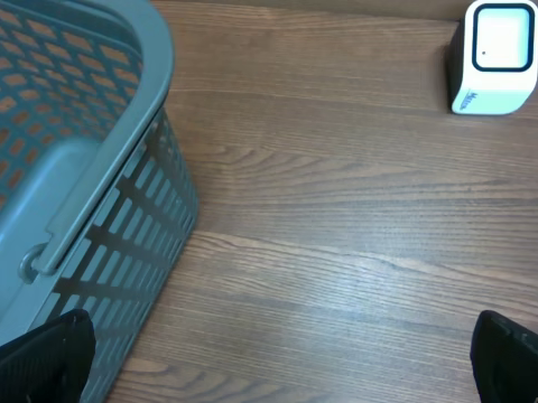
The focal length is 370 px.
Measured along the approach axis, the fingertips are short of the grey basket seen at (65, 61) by 27.0 centimetres.
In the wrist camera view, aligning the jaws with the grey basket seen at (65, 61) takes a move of 18.6 centimetres to the left and 4.4 centimetres up.
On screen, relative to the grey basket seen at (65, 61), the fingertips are lower.
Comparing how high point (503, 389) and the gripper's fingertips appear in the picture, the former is lower.
